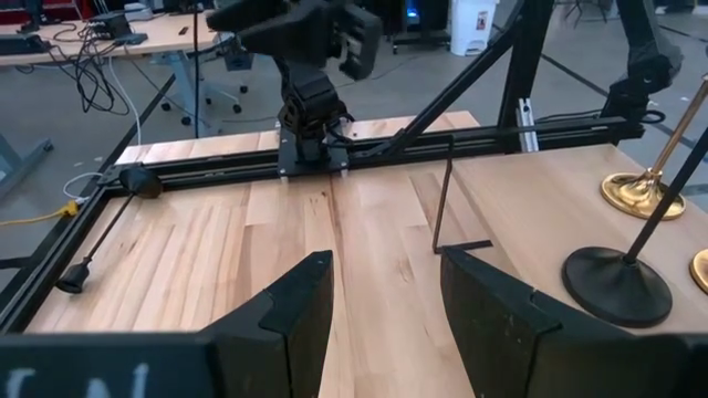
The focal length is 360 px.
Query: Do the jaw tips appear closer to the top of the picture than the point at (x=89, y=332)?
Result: yes
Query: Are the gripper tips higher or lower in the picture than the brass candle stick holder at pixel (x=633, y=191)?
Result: lower
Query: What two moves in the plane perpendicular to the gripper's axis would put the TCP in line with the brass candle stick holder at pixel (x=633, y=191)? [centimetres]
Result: 24.9 centimetres to the right, 4.9 centimetres down
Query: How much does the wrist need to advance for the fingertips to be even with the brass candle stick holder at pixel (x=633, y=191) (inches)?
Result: 8.7 inches
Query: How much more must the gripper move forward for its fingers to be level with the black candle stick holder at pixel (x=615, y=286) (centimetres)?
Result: 11.6 centimetres
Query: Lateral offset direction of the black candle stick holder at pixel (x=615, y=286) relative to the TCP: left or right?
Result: right
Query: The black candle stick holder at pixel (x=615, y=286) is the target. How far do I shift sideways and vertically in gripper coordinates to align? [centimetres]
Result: 16.9 centimetres to the right, 8.4 centimetres down
